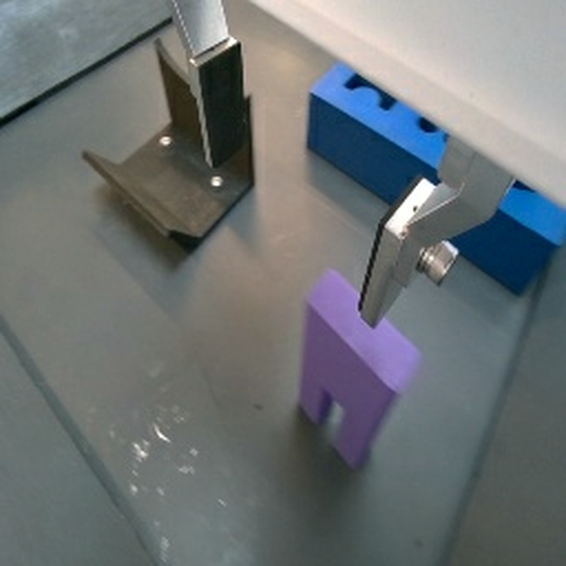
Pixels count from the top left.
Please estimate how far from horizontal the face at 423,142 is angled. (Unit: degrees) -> 1
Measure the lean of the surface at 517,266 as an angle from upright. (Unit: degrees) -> 0
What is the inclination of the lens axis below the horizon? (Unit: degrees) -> 54
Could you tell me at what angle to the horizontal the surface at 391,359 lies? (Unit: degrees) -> 1
